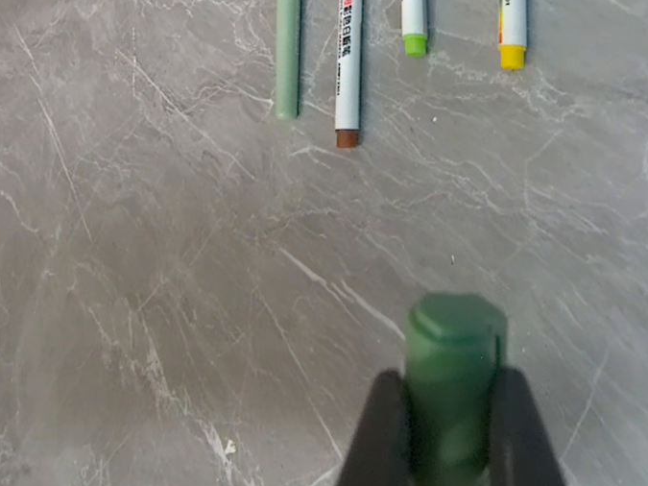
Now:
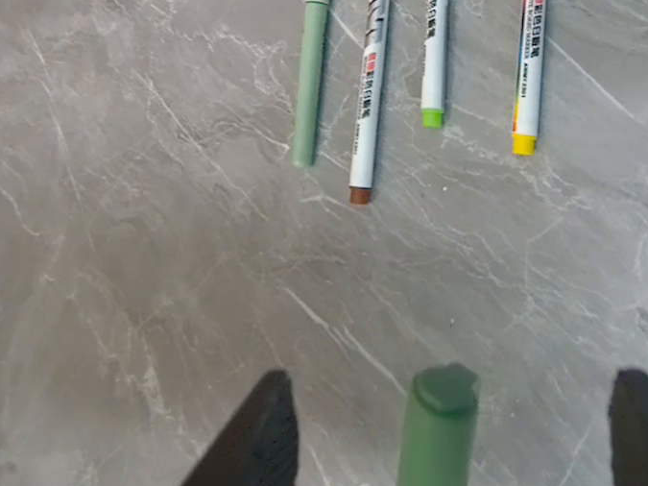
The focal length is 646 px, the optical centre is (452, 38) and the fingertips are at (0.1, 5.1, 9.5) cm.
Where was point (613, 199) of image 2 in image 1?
[614, 101]
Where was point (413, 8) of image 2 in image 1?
out of view
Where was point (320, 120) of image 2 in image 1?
[302, 68]
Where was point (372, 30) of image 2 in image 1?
out of view
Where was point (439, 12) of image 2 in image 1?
out of view
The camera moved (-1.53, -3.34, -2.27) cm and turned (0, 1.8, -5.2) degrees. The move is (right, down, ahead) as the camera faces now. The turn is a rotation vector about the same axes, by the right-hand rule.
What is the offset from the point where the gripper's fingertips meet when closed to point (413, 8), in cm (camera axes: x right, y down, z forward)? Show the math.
In image 1: out of view, so can't triangulate
Depth ≈ 32.3 cm
Right of the camera = (x − centre x) × depth ÷ focal length = (413 − 452) × 32.3 ÷ 646 = -1.9 cm
Down from the camera = (y − centre y) × depth ÷ focal length = (8 − 38) × 32.3 ÷ 646 = -1.5 cm
Offset = (right, down, depth) − fingertips = (-1.9, -1.5, 32.3) − (0.1, 5.1, 9.5) = (-2.0, -6.6, 22.8) cm
Would closing now pinch that exact spot? no
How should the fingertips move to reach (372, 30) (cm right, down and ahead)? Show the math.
In image 1: out of view, so can't triangulate
Depth ≈ 32.0 cm
Right of the camera = (x − centre x) × depth ÷ focal length = (372 − 452) × 32.0 ÷ 646 = -4.0 cm
Down from the camera = (y − centre y) × depth ÷ focal length = (30 − 38) × 32.0 ÷ 646 = -0.4 cm
Offset = (right, down, depth) − fingertips = (-4.0, -0.4, 32.0) − (0.1, 5.1, 9.5) = (-4.1, -5.5, 22.5) cm
Would closing now pinch that exact spot? no
